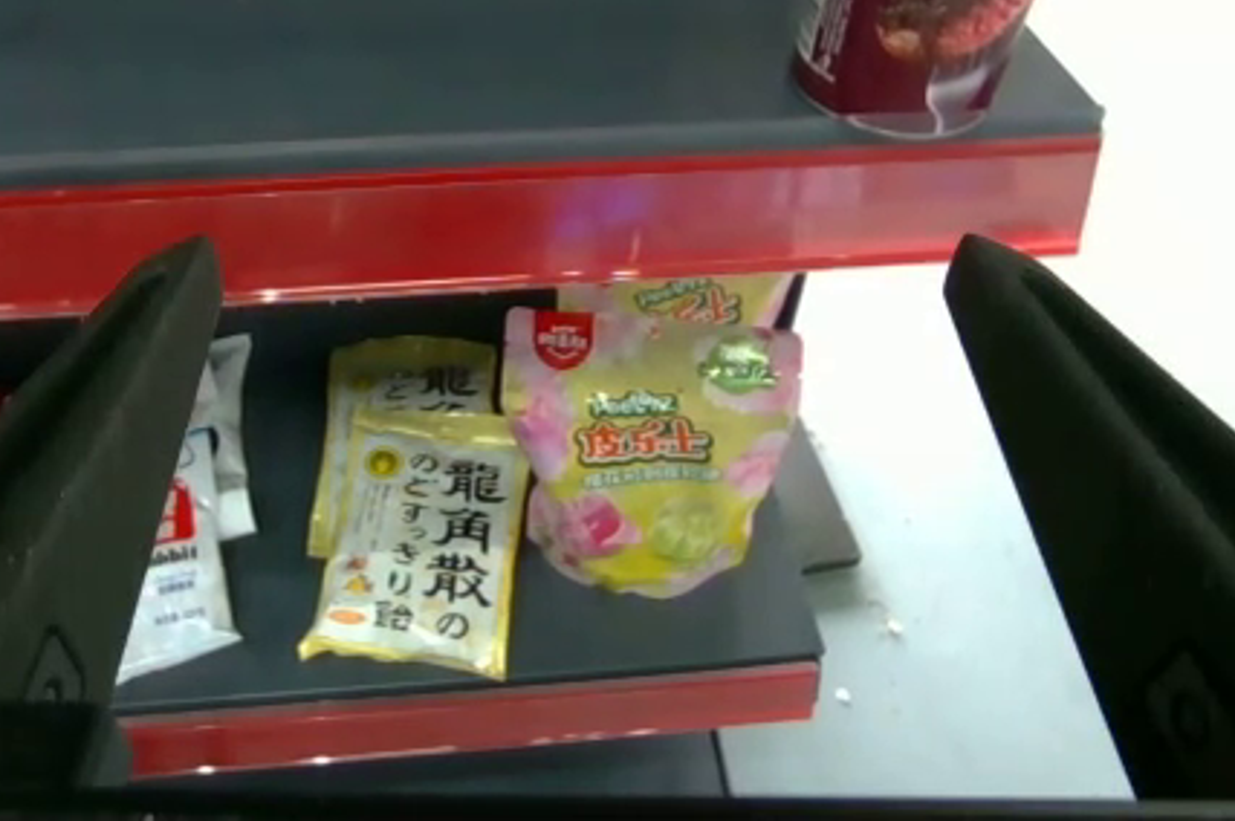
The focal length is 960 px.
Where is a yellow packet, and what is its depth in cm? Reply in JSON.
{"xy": [423, 565], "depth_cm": 65.5}
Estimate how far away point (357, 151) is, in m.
0.303
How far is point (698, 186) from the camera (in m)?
0.310
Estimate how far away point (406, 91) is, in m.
0.328
